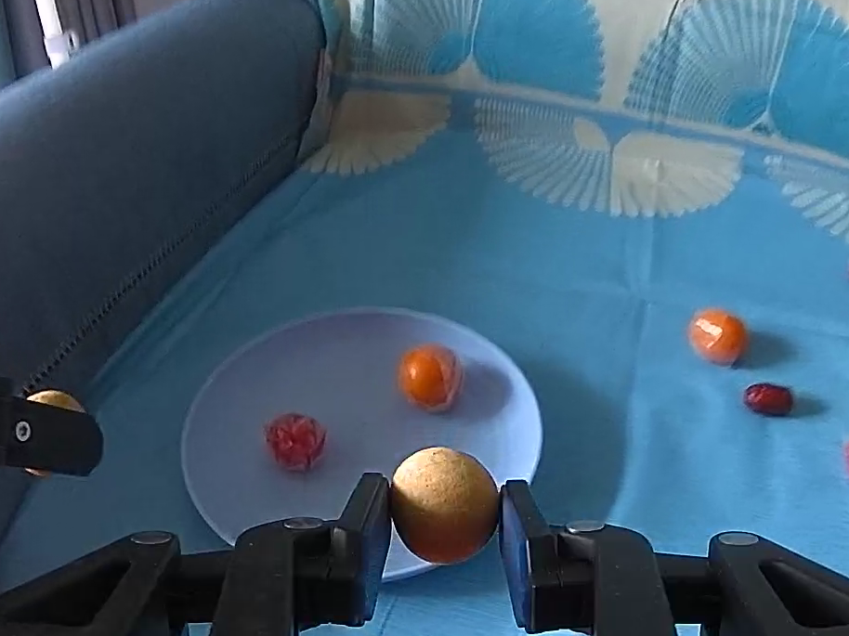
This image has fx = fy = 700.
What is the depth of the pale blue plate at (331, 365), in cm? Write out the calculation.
Real size ≈ 20.0 cm
Edges: (182, 449), (524, 375)
Size in the image = √((524 − 182)² + (449 − 375)²) = 350 px
Depth = focal length × real size ÷ size in the image = 700 × 20.0 ÷ 350 = 40.0 cm
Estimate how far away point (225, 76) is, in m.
0.56
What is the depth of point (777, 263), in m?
0.52
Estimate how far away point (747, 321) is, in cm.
46.8
